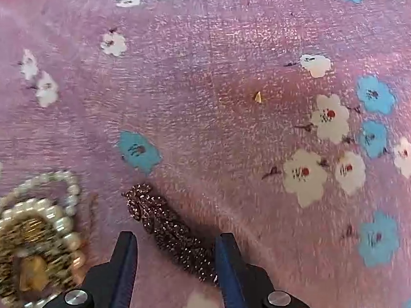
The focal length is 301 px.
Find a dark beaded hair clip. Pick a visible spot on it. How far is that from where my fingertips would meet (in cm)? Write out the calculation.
Where the fingertips would meet: at (177, 245), depth ≈ 12.9 cm
Dark beaded hair clip: at (170, 226), depth ≈ 14.2 cm
Forward = object depth − fingertip depth = 14.2 − 12.9 = 1.3 cm
Right of the fingertips ≈ -0.3 cm
Down from the fingertips ≈ -0.6 cm
Distance = √(forward² + right² + down²) = √(1.3² + (-0.3)² + (-0.6)²) = 1.5 cm
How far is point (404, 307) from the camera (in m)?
0.102
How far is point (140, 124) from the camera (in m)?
0.164
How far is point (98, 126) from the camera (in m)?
0.169
